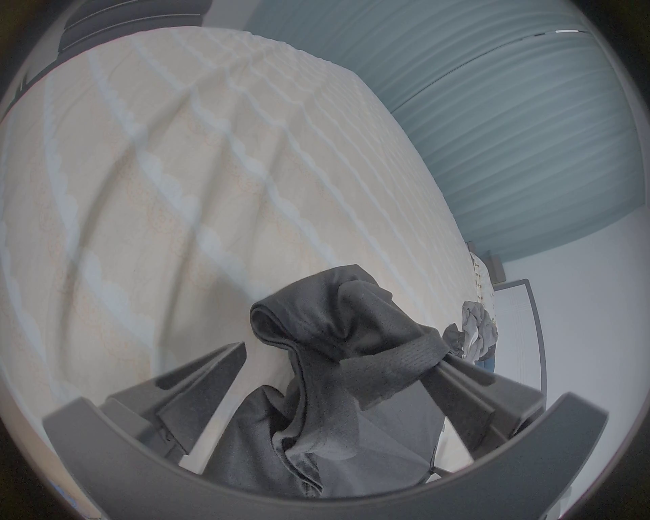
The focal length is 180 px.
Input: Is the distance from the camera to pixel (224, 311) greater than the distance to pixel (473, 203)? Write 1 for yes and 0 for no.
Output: 0
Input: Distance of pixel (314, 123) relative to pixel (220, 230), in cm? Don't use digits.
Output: Twenty-three centimetres
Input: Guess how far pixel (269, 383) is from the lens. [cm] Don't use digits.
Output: Eleven centimetres
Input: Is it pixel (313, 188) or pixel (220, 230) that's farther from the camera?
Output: Pixel (313, 188)
